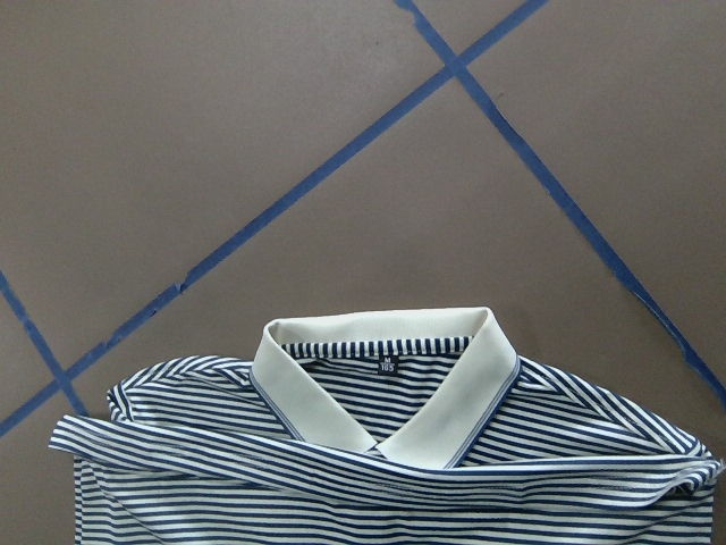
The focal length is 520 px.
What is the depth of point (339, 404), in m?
0.373
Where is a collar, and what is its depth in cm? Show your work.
Location: (435, 439)
Endpoints: (263, 395), (509, 386)
Apparent size = √((509 - 263)² + (395 - 386)²) = 246 px
Physical size ≈ 17.1 cm
Distance from the camera = focal length × physical size / apparent size = 520 × 17.1 / 246 = 36.1 cm
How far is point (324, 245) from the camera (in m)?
0.393
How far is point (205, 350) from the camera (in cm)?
40.4
